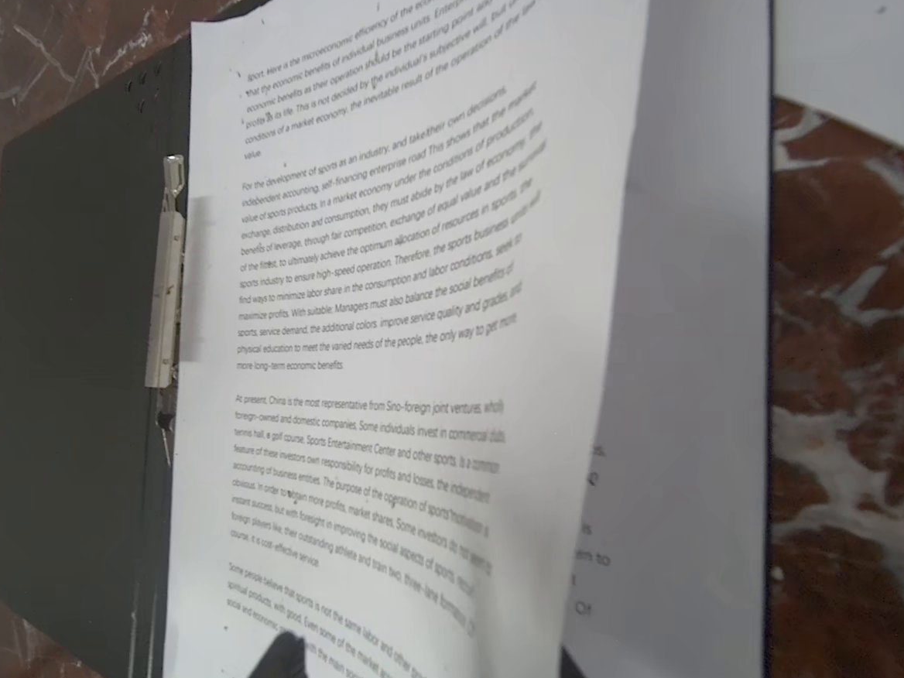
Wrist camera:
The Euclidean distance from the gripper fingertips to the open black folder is thirty centimetres.
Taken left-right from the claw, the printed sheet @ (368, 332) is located one centimetre left.
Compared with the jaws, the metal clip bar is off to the left.
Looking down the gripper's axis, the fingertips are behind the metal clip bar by fifteen centimetres.
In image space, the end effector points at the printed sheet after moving up.
